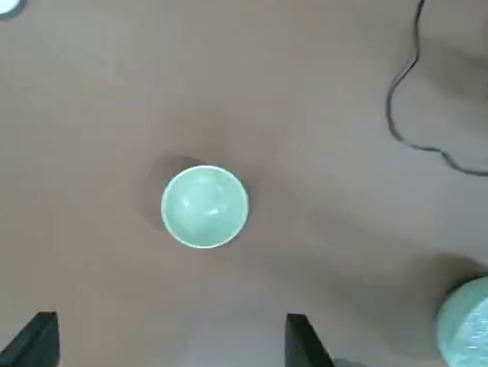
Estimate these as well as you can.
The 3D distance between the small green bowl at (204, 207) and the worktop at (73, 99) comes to 0.249 metres.
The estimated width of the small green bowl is 0.127 metres.
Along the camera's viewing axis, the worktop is 0.555 metres out.
